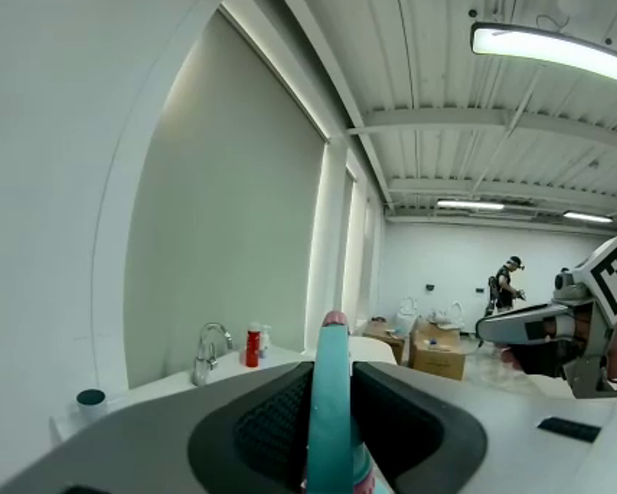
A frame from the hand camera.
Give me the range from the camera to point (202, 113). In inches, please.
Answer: 34.6 in
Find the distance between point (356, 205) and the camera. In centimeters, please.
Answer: 285.0 cm
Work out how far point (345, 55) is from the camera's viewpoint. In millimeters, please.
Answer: 1357 mm
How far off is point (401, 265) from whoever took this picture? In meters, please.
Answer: 4.345 m
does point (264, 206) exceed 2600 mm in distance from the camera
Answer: no
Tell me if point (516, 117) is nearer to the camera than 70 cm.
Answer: no
